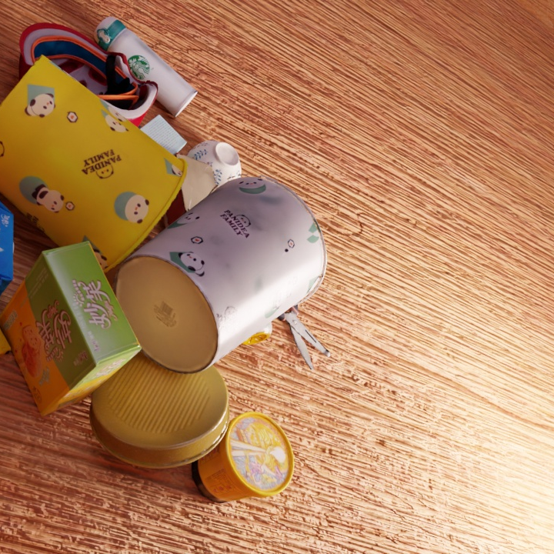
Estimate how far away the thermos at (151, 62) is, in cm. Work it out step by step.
Edge pixels: (100, 22), (187, 105)
Real span across the line of sight ≈ 23.5 cm
Apparent span = √((187 − 100)² + (105 − 22)²) = 120 px
Focal length ≈ 710 px
Depth = focal length × real span / apparent span = 710 × 23.5 / 120 = 139.0 cm
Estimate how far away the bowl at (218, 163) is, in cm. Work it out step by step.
Edge pixels: (203, 141), (238, 177)
Real span across the line of sight ≈ 9.7 cm
Apparent span = √((238 − 203)² + (177 − 141)²) = 50 px
Depth = focal length × real span / apparent span = 710 × 9.7 / 50 = 137.7 cm
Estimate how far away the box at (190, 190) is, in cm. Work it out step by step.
Edge pixels: (185, 156), (169, 225)
Real span across the line of sight ≈ 12.5 cm
Apparent span = √((185 − 169)² + (225 − 156)²) = 71 px
Depth = focal length × real span / apparent span = 710 × 12.5 / 71 = 125.0 cm
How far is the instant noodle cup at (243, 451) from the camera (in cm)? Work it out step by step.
Edge pixels: (192, 464), (294, 464)
Real span across the line of sight ≈ 14.8 cm
Apparent span = 294 − 192 = 102 px
Depth = focal length × real span / apparent span = 710 × 14.8 / 102 = 103.0 cm
